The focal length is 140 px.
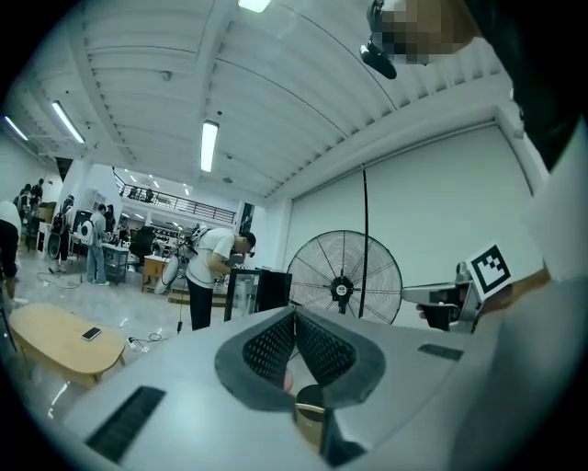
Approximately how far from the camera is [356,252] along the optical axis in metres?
0.890

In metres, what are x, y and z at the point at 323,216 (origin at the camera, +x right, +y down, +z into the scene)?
(0.495, -0.317, 2.304)

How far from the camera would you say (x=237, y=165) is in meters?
2.667

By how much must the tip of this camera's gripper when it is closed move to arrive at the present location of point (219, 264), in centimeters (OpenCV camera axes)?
(-69.0, 21.0, 104.5)

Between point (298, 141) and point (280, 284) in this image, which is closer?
point (280, 284)

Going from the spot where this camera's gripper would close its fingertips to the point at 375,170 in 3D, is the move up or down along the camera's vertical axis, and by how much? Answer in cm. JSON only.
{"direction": "up", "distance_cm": 91.9}

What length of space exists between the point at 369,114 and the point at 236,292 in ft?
8.134

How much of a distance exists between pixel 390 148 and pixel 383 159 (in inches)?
6.85

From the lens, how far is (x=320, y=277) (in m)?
0.933

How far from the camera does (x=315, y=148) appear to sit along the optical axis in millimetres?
2043

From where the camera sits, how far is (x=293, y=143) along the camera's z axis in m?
2.009

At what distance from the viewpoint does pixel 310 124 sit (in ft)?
5.266

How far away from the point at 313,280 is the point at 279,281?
0.715 m

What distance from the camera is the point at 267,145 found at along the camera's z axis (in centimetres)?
208.9

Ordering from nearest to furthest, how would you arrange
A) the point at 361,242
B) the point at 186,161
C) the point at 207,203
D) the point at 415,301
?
the point at 415,301
the point at 361,242
the point at 186,161
the point at 207,203

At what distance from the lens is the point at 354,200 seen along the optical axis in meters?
1.835

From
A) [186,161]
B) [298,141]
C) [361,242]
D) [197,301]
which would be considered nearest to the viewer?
[361,242]

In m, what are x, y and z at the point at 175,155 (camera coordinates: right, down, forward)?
(-2.612, -1.754, 2.255)

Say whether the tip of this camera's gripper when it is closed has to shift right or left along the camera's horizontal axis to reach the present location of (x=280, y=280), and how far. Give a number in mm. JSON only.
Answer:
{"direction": "left", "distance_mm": 168}

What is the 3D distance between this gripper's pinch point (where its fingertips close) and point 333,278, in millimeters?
882

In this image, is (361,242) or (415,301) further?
(361,242)

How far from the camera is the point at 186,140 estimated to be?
1874mm

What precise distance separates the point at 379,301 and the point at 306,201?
2.405 meters

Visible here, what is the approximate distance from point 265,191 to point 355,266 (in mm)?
3453

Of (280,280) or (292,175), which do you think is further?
(292,175)

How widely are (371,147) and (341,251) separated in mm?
1466

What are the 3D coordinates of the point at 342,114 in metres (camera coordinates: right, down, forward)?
(0.596, -1.515, 1.365)
